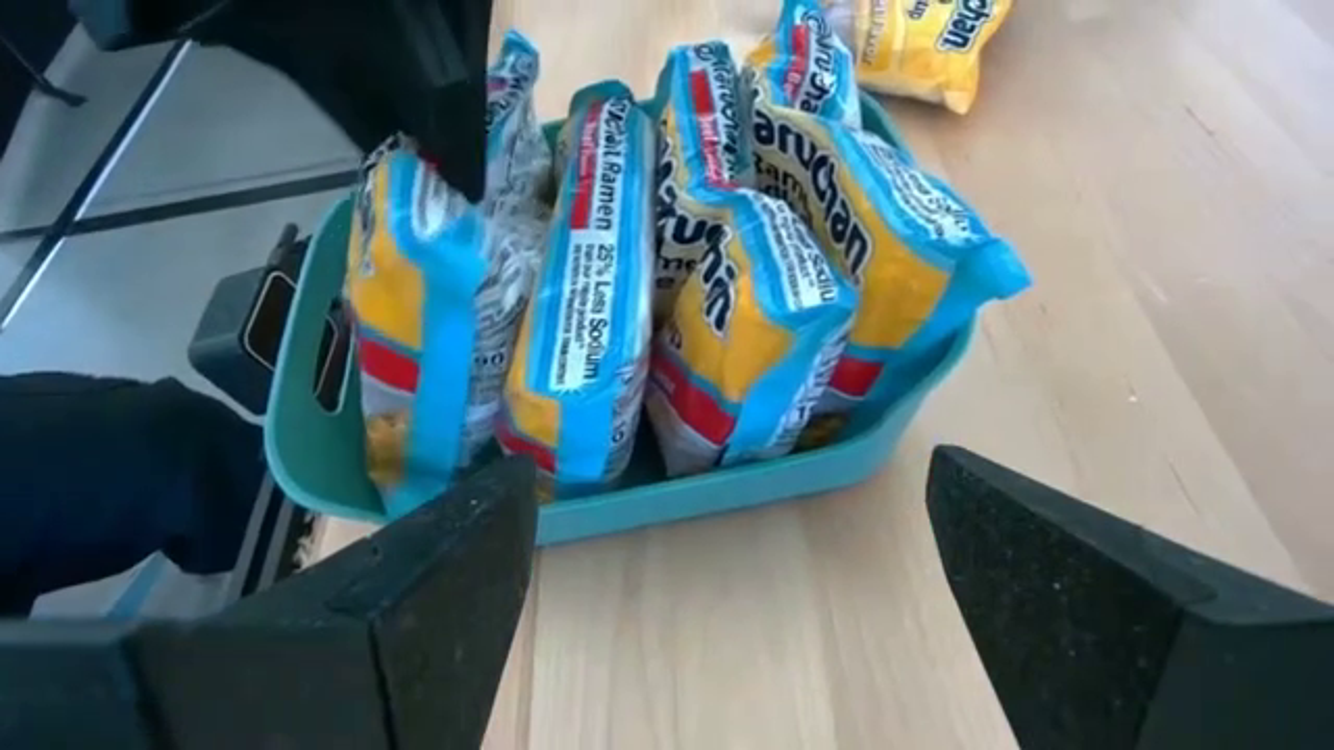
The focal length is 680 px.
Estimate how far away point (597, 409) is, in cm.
17.1
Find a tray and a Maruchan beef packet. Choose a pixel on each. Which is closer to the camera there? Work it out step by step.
Tray: pixel (313, 436), depth ≈ 20.7 cm
Maruchan beef packet: pixel (580, 353), depth ≈ 16.9 cm
Compare the depths: 16.9 < 20.7
Closer: Maruchan beef packet
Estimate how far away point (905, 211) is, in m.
0.16
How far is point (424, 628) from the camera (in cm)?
6.4
